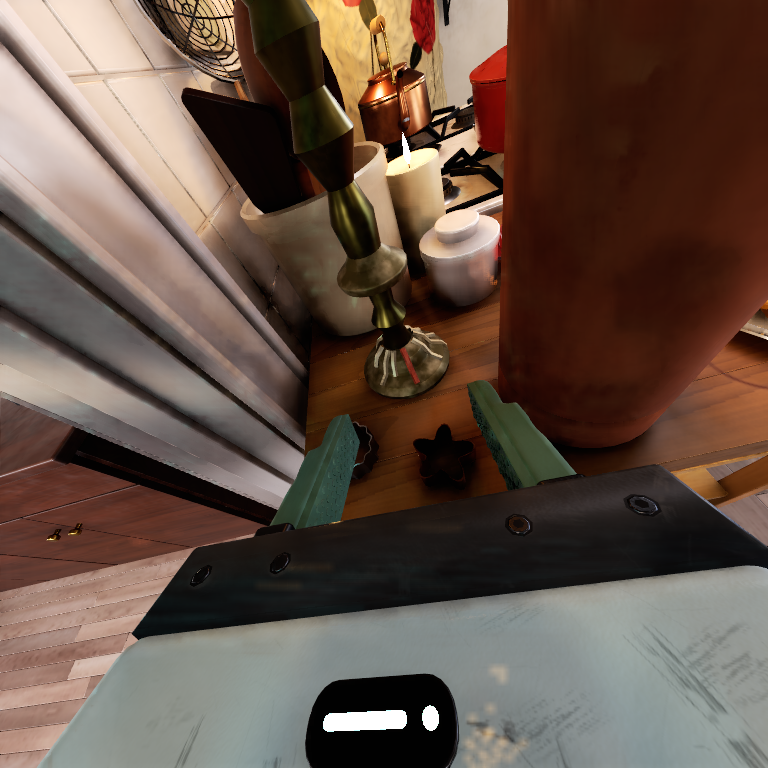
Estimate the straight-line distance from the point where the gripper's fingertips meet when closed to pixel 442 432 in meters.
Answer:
0.114

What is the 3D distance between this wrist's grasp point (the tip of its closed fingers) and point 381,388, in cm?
15.5

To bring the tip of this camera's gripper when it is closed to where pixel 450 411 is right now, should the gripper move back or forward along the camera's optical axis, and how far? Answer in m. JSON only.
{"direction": "forward", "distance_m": 0.124}

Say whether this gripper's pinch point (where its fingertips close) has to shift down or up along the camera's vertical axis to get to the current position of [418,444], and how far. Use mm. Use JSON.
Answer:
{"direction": "down", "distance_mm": 38}

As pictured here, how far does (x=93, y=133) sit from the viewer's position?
6.97 inches

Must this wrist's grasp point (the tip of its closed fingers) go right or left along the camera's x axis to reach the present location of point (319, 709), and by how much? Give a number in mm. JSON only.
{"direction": "left", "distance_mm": 23}

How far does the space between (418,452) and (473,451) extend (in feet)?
0.150

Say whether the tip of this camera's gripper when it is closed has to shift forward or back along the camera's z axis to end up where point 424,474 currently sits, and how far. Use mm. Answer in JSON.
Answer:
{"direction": "forward", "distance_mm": 89}

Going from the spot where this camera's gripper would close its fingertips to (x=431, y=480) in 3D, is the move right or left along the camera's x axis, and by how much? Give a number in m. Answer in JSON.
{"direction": "right", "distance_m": 0.025}

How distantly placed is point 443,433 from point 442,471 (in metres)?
0.041

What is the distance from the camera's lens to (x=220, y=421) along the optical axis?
0.915 feet

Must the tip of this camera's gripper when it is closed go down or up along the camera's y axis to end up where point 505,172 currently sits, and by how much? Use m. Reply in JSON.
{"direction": "up", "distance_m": 0.117}

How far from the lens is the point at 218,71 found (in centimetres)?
44.9

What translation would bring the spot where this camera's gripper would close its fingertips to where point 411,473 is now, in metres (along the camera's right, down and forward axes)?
(0.011, 0.064, 0.099)

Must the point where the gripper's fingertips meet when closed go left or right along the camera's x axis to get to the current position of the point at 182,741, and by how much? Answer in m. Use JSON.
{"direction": "left", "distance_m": 0.042}

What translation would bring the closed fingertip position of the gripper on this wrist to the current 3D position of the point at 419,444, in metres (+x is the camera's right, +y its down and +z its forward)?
(0.018, 0.038, 0.100)

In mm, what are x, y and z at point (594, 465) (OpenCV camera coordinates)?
(161, 62, 211)

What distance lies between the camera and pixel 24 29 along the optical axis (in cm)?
15.1

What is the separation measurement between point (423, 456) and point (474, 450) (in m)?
0.043

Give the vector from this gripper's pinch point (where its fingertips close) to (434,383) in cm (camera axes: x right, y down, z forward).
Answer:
(3.9, -1.7, 14.3)
